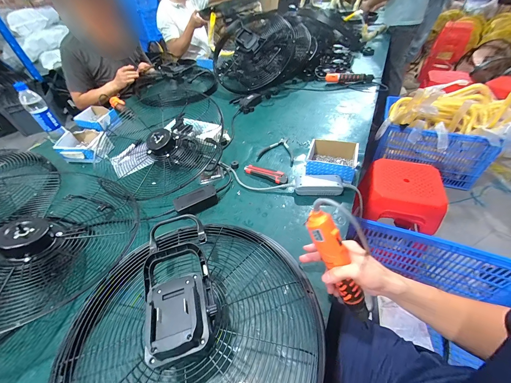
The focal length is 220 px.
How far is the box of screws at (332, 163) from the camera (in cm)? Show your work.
Opposite edges: (306, 157), (357, 163)
Physical size parallel to the image plane ≈ 15.3 cm
Size in the image = sqrt((357 - 306)^2 + (163 - 157)^2) = 51 px
Distance = focal length * physical size / size in the image = 220 * 15.3 / 51 = 66.0 cm
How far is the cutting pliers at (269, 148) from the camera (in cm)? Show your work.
Opposite edges: (256, 156), (294, 156)
Physical size parallel to the image plane ≈ 13.0 cm
Size in the image = 294 - 256 = 38 px
Distance = focal length * physical size / size in the image = 220 * 13.0 / 38 = 75.3 cm
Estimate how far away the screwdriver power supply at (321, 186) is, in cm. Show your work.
Opposite edges: (294, 186), (343, 186)
Physical size parallel to the image plane ≈ 13.7 cm
Size in the image = 343 - 294 = 49 px
Distance = focal length * physical size / size in the image = 220 * 13.7 / 49 = 61.5 cm
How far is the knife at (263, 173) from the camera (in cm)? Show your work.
Opposite edges: (245, 166), (288, 180)
Physical size parallel to the image plane ≈ 14.0 cm
Size in the image = sqrt((288 - 245)^2 + (180 - 166)^2) = 45 px
Distance = focal length * physical size / size in the image = 220 * 14.0 / 45 = 68.4 cm
